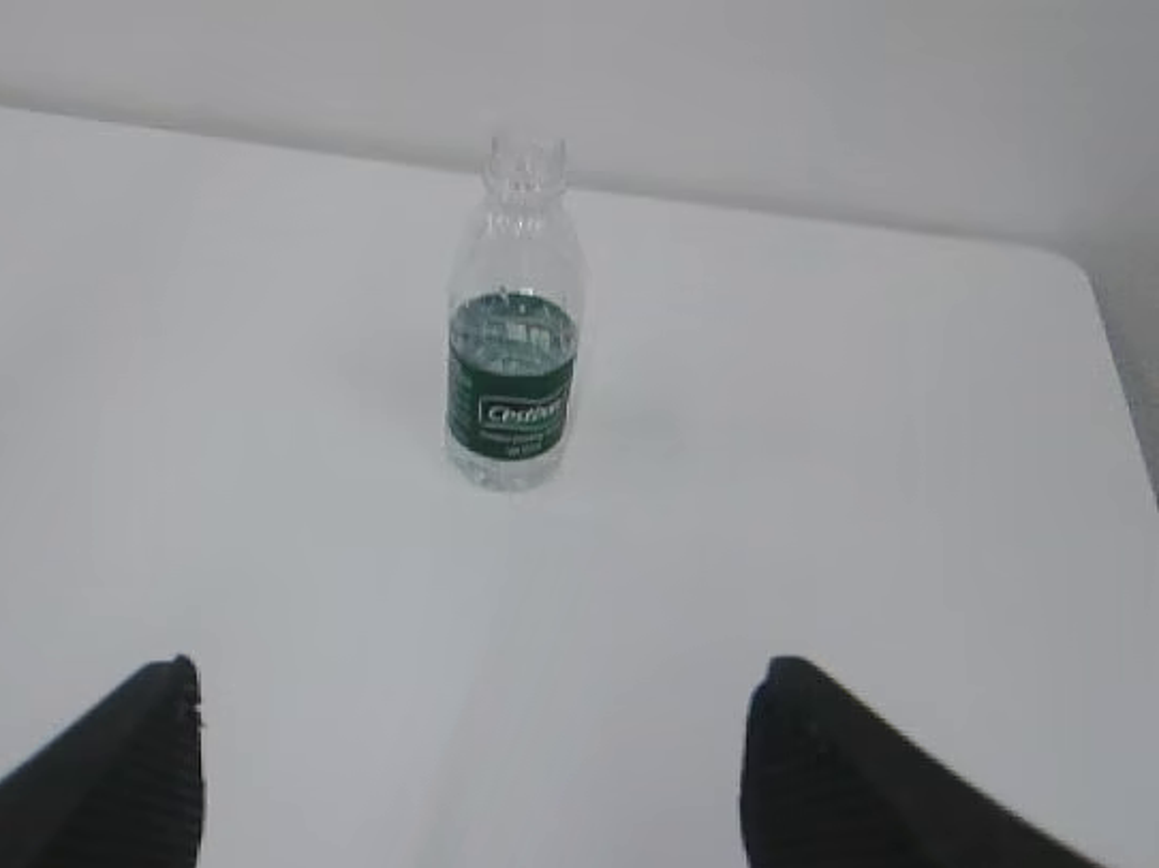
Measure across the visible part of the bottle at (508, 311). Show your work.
Real span ≈ 5.6 cm
Opposite edges: (449, 310), (580, 313)
Span in pixels = √((580 - 449)² + (313 - 310)²) = 131 px
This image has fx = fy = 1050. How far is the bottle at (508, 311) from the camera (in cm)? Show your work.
Distance from the camera = focal length · real span / span in pixels = 1050 · 5.6 / 131 = 44.9 cm
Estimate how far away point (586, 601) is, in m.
0.46
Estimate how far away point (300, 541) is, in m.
0.48
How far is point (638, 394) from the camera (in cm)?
55.5
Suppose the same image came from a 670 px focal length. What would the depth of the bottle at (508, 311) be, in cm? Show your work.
Distance from the camera = focal length · real span / span in pixels = 670 · 5.6 / 131 = 28.6 cm
